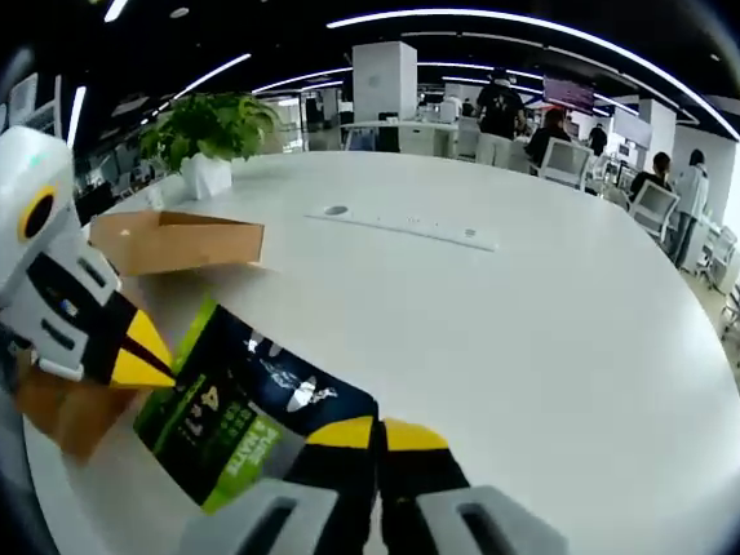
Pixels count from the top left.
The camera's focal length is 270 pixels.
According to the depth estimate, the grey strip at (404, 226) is 372 millimetres from the camera.
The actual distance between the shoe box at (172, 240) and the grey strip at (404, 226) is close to 288 millimetres.
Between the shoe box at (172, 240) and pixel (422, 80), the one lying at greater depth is pixel (422, 80).
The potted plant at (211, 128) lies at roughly 504 millimetres from the camera.
